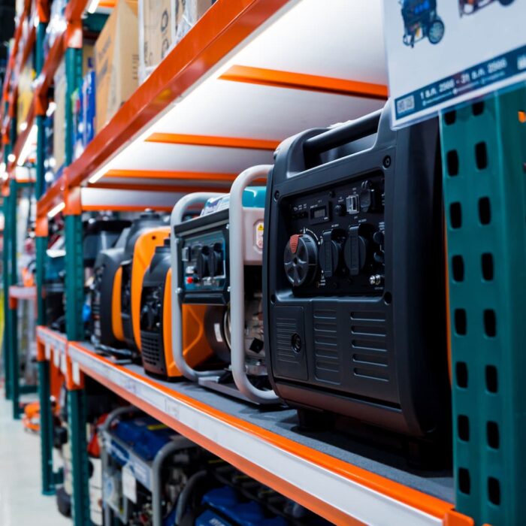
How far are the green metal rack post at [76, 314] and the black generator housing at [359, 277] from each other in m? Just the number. 1.82
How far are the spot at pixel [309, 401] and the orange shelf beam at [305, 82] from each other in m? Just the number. 0.73
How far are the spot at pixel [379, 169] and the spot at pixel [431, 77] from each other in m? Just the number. 0.19
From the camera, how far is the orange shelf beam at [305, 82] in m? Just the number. 1.98
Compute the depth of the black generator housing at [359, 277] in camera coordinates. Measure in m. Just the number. 1.49
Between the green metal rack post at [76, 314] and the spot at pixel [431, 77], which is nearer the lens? spot at pixel [431, 77]
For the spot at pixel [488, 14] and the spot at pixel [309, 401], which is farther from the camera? spot at pixel [309, 401]
